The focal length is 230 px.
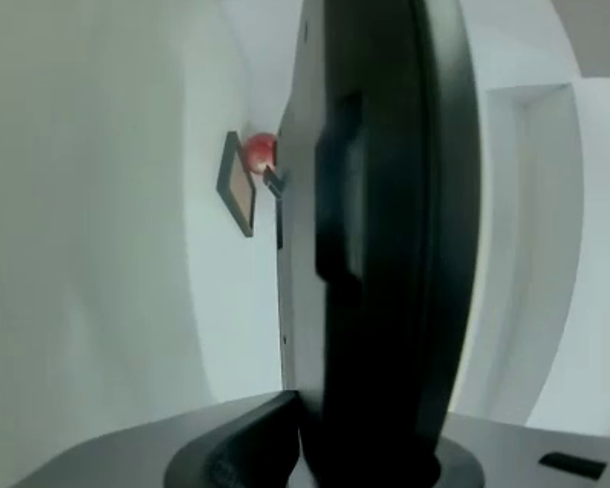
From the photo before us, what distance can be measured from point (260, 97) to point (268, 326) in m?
0.518

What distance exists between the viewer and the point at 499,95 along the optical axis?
431mm

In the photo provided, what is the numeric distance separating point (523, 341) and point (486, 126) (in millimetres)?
604

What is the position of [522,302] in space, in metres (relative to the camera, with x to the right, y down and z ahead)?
(0.626, 0.146, 0.495)

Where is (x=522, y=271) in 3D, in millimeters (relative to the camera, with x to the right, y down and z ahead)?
(609, 56, 496)

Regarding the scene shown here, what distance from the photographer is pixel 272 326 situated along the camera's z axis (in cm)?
51.4

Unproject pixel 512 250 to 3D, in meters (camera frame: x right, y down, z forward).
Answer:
(0.559, -0.003, 0.494)

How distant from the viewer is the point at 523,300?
0.491 meters

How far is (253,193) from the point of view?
0.461 meters

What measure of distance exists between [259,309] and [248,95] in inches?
18.65

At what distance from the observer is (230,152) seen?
37.1 centimetres

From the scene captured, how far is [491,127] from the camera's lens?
1.563ft

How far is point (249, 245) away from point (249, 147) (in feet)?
0.637

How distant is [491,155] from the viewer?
1.582 ft

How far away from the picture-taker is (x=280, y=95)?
0.485 metres

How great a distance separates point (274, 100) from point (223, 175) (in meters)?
0.258

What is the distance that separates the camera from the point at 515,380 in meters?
0.450
